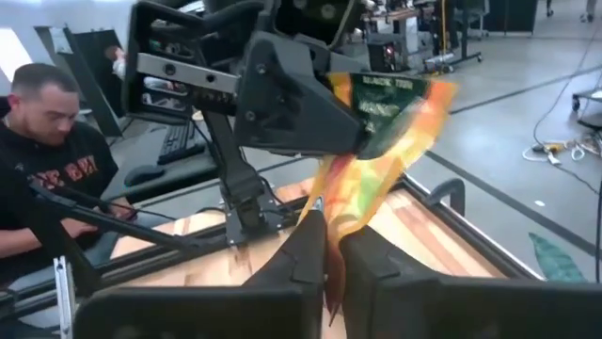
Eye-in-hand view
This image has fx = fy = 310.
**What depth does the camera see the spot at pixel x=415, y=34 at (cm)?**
477.7 centimeters.

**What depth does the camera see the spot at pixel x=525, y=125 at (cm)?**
259.1 centimeters.

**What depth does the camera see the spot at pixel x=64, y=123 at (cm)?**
105.1 centimeters.

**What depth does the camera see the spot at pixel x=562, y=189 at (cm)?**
183.3 centimeters.

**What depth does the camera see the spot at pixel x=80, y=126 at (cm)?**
122.4 centimeters.

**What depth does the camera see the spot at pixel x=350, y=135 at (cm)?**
11.2 centimeters.

